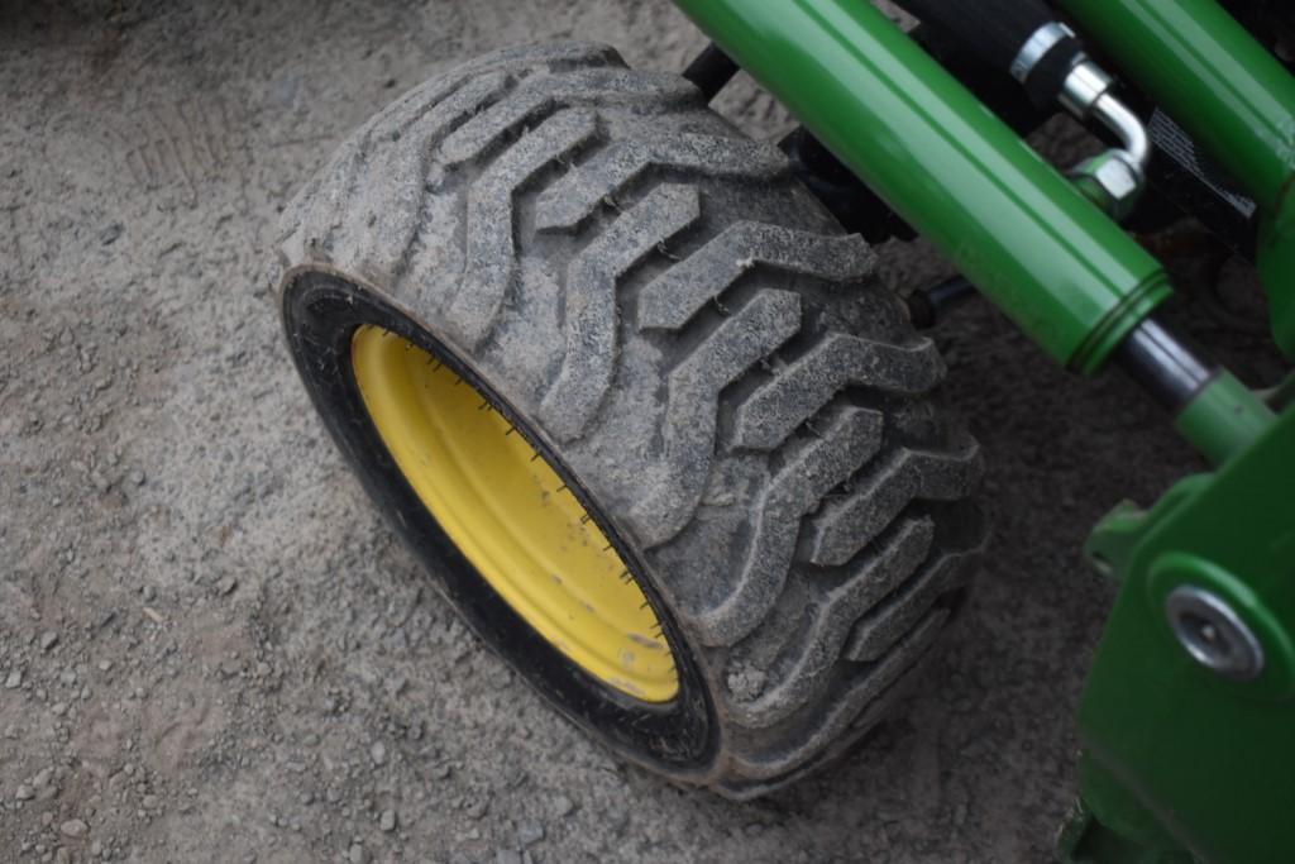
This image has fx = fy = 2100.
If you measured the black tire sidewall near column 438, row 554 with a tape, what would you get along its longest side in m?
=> 0.4
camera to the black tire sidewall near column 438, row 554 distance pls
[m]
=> 1.5
